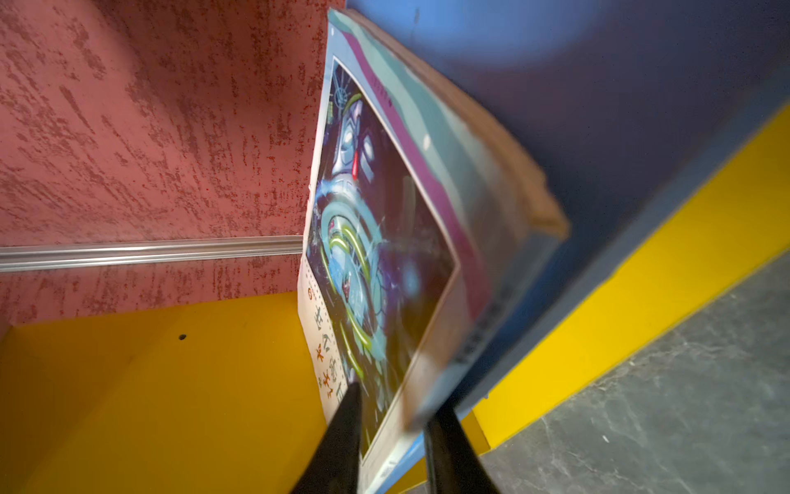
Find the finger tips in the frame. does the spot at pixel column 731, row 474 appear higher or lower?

lower

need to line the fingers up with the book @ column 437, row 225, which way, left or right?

right

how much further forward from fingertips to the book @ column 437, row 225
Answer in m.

0.014

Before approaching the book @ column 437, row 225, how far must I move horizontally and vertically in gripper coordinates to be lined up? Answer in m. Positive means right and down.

0.015, -0.054

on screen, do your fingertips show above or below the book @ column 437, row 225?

below

